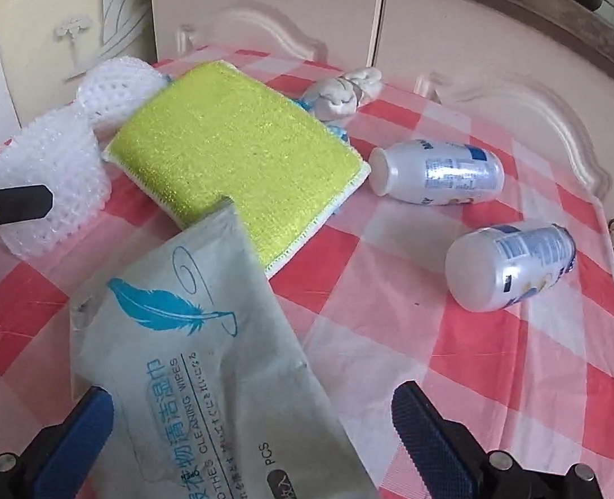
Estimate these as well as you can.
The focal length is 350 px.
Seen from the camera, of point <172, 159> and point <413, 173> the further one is point <413, 173>.
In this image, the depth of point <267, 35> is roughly 431 mm.
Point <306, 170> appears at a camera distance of 156 mm.
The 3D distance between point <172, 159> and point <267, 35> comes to 390 mm.
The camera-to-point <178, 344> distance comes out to 107 mm.
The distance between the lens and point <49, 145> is 145 mm.
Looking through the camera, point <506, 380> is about 141 mm away.
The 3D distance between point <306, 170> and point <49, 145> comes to 141 mm.
